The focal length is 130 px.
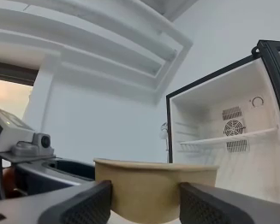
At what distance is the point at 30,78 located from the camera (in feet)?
2.94

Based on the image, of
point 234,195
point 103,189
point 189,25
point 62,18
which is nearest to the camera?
point 234,195

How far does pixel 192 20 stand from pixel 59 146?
1.48 m

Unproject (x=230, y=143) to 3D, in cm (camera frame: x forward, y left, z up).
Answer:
(48.6, -39.7, -13.8)

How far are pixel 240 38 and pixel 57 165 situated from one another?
3.337ft

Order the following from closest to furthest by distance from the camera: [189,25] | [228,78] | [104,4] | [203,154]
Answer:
[228,78] < [203,154] < [189,25] < [104,4]

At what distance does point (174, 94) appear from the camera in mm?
554

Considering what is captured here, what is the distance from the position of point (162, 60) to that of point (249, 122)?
108.0 cm

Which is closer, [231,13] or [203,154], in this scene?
[203,154]

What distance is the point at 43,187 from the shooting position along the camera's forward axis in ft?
0.30

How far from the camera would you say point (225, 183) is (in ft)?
1.48

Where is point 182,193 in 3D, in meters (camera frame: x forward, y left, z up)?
(0.079, -0.030, -0.058)

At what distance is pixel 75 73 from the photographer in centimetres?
92.8

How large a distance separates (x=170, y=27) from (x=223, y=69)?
703 mm

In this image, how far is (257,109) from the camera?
411 millimetres

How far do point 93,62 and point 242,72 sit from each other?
1.03 metres

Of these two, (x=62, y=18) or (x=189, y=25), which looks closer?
(x=62, y=18)

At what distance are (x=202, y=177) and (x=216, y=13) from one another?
4.019 ft

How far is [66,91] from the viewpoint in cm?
85.4

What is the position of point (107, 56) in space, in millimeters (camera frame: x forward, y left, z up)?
(1109, 292, 502)

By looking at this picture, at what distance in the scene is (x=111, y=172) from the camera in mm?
97

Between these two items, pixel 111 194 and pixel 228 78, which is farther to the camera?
pixel 228 78

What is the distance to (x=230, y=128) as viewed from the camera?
0.50 metres
